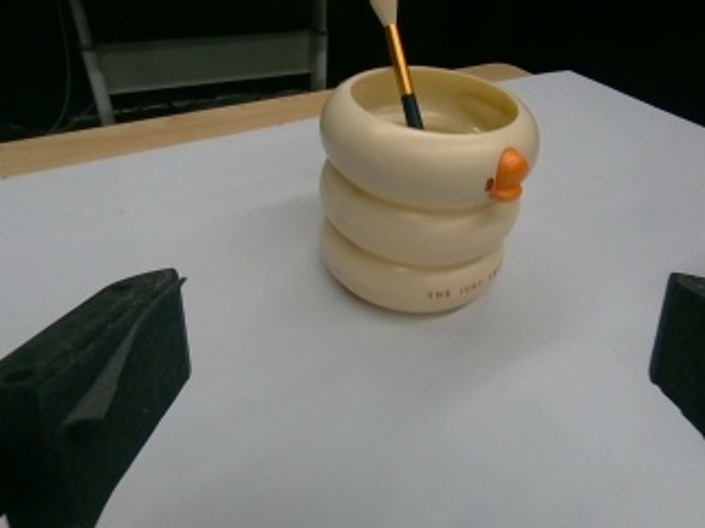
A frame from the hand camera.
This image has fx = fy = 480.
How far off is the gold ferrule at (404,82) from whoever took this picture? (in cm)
22.3
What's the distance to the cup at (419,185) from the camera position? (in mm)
193
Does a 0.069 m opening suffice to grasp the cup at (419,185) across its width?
no
